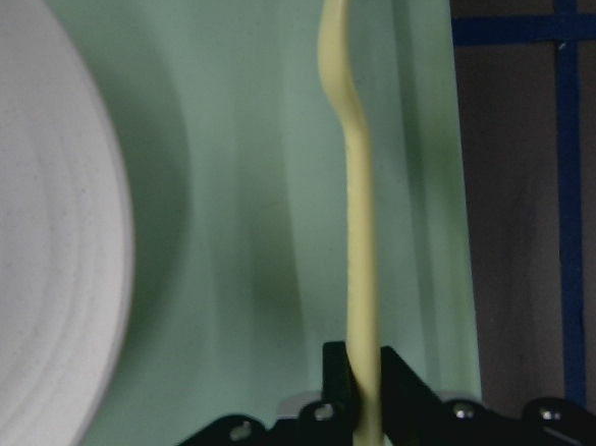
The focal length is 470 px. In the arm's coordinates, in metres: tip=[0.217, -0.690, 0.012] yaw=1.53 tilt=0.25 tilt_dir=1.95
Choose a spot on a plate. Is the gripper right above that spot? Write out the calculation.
Plate: at (66, 244)
Where the gripper would land: (363, 373)
Error right in the picture: about -0.089 m
Error up in the picture: about 0.047 m
Picture right, in the arm's axes = (cos(yaw), sin(yaw)) = (cos(1.53), sin(1.53)) = (0.041, 0.999)
Picture up, in the arm's axes = (-sin(yaw), cos(yaw)) = (-0.999, 0.041)
Move = error right * picture right + error up * picture up = -0.089 * (0.041, 0.999) + 0.047 * (-0.999, 0.041) = (-0.051, -0.087) m
Target = tip + move = (0.217, -0.690) + (-0.051, -0.087) = (0.166, -0.777) m
Distance to move = sqrt((-0.051)^2 + (-0.087)^2) = 0.101 m
Lined up (within 0.02 m)? 0.101 >= 0.02, so no
